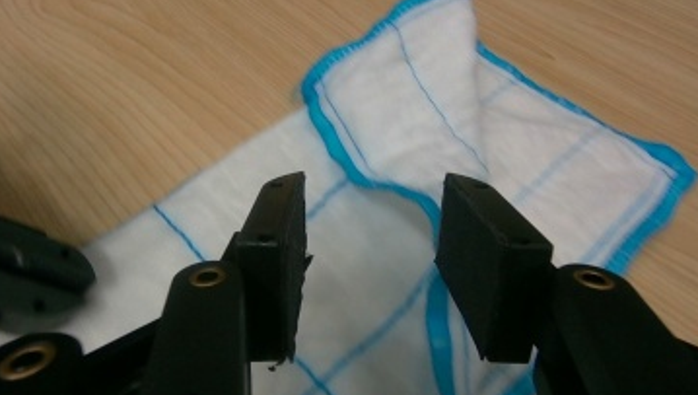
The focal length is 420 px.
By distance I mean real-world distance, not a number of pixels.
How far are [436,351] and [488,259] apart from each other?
0.07 m

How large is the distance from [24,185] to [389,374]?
15.8 centimetres

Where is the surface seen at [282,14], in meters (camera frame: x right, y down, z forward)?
(-0.038, -0.106, 0.242)

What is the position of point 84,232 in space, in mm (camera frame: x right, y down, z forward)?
(-99, 13, 154)

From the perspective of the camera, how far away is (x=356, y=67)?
0.594 feet

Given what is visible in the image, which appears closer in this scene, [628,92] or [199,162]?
[199,162]

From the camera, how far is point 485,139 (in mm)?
195

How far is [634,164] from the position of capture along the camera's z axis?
192mm

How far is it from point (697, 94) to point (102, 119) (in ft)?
0.98

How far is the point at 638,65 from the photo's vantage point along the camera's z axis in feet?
0.79

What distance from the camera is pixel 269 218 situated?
0.07 metres

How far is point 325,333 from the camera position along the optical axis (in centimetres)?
13.9

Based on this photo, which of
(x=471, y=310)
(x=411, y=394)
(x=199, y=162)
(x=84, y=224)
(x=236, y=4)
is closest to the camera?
(x=471, y=310)

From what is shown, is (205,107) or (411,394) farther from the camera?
(205,107)

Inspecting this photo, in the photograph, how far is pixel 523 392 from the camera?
5.04 inches

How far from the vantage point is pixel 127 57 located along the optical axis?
21.1 centimetres

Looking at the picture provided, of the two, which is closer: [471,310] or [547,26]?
[471,310]

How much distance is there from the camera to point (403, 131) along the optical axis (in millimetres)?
172

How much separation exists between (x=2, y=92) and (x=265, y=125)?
4.97 inches

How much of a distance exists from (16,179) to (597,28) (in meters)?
0.32

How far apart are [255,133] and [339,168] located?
0.151ft

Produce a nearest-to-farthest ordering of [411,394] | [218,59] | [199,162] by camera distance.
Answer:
[411,394]
[199,162]
[218,59]

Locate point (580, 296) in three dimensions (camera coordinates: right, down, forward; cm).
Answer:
(3.4, 1.5, 6.3)
